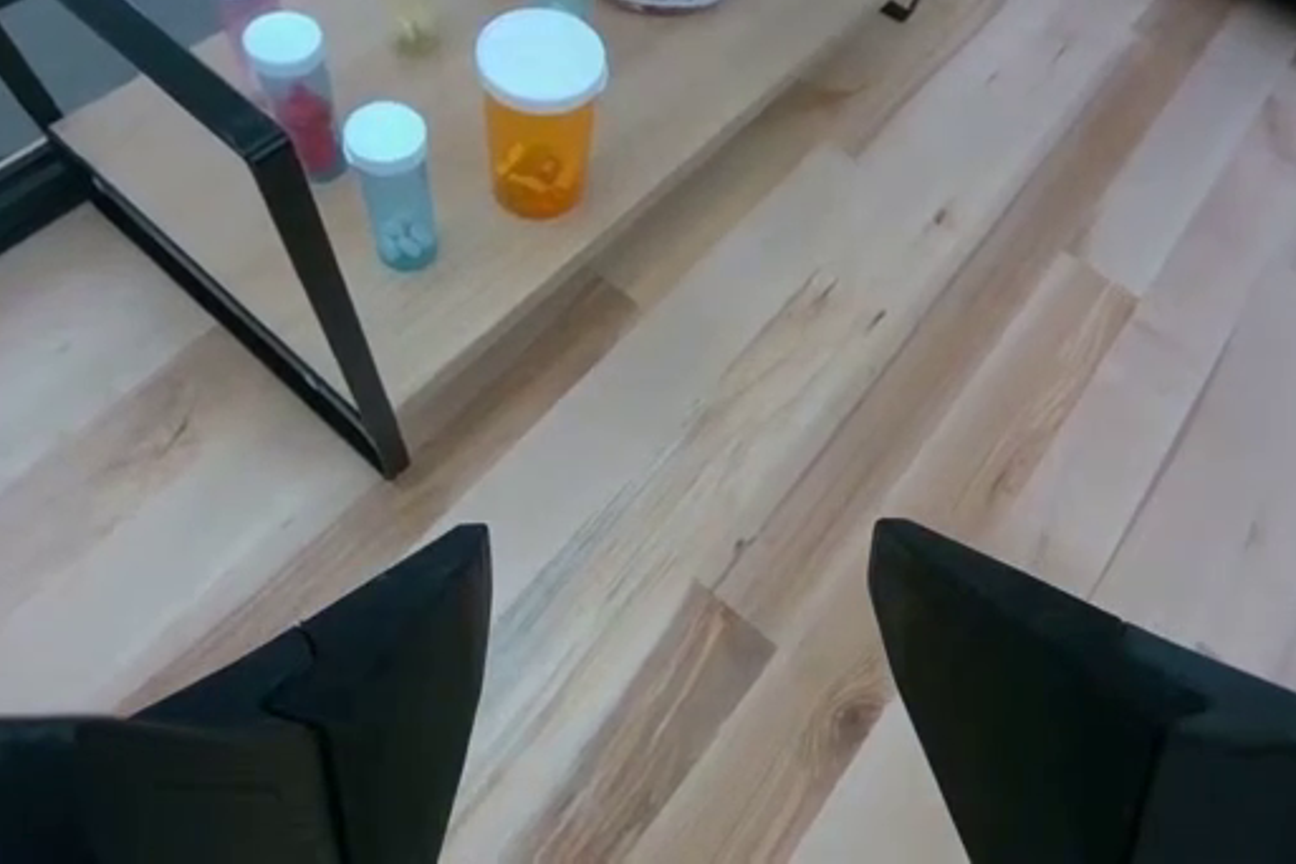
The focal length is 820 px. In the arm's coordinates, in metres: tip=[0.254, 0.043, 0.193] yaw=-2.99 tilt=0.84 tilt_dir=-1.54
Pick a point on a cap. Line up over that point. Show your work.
Cap: at (539, 46)
Where the gripper would land: (562, 740)
Gap right in the image ≈ -0.023 m
Gap up in the image ≈ 0.214 m
Image right, in the arm's axes = (cos(yaw), sin(yaw)) = (cos(-2.99), sin(-2.99)) = (-0.989, -0.151)
Image up, in the arm's axes = (-sin(yaw), cos(yaw)) = (0.151, -0.989)
Move = gap right × image right + gap up × image up = -0.023 × (-0.989, -0.151) + 0.214 × (0.151, -0.989) = (0.055, -0.208) m
Goal = tip + move = (0.254, 0.043) + (0.055, -0.208) = (0.309, -0.165) m
Distance to move = √(0.055² + (-0.208)²) = 0.215 m
Lined up to begin with (within 0.02 m)? 0.215 ≥ 0.02, so no
